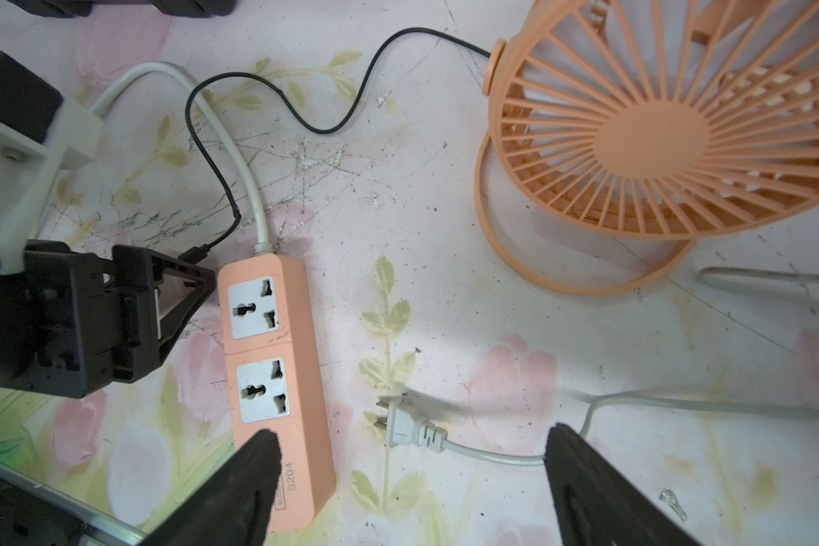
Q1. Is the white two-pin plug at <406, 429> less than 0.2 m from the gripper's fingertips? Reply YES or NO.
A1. YES

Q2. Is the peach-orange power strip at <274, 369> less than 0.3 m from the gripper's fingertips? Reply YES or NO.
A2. YES

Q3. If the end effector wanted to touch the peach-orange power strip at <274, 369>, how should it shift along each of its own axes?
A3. left by 0.089 m, then down by 0.061 m, then forward by 0.092 m

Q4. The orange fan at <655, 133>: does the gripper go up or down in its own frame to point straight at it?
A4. up

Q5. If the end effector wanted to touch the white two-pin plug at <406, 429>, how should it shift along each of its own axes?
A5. left by 0.003 m, then down by 0.085 m, then forward by 0.070 m

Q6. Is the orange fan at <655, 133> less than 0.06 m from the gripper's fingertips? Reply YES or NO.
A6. NO

